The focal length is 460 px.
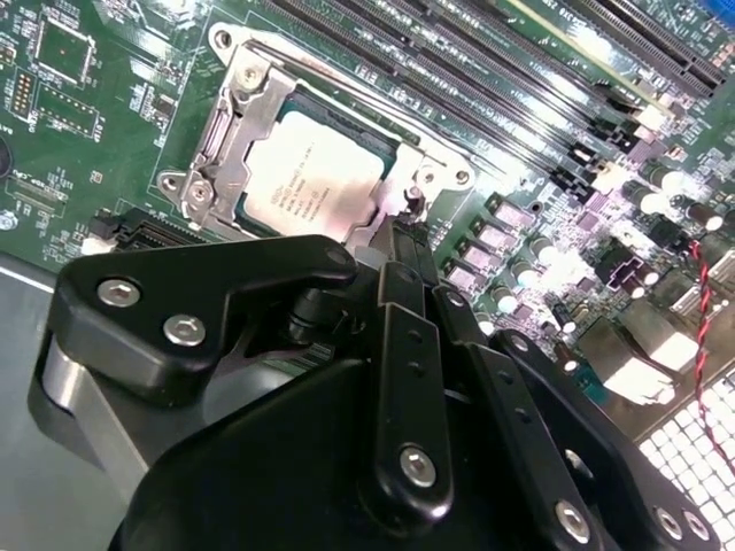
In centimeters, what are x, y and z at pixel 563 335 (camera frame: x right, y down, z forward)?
(8.9, 2.8, 20.5)

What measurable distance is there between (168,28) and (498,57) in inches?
4.25

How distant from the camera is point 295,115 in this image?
151 mm

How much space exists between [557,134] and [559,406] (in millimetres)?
100

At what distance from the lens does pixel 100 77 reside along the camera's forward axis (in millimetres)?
153

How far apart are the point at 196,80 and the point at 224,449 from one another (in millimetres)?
134

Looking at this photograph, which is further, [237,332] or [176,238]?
[176,238]

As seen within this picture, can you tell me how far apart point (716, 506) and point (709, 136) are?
0.129m

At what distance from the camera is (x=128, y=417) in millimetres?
67

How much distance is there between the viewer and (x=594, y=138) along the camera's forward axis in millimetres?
156

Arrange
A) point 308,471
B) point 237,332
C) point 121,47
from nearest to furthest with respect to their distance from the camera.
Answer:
point 308,471 → point 237,332 → point 121,47

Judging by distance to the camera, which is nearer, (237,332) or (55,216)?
(237,332)

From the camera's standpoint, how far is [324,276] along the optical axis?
10.5cm

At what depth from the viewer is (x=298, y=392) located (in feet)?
0.250

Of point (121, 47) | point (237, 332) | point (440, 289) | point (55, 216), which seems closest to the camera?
point (237, 332)

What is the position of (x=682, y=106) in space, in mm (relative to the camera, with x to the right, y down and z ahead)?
(110, -58, 156)

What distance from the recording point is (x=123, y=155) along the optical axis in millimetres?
166

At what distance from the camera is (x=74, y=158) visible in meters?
0.167

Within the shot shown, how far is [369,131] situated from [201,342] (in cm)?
10.8

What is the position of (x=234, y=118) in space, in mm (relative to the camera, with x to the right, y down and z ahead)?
(-45, -52, 153)

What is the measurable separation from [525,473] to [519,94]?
127mm

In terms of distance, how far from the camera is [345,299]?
0.108m

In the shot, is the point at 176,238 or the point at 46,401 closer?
the point at 46,401
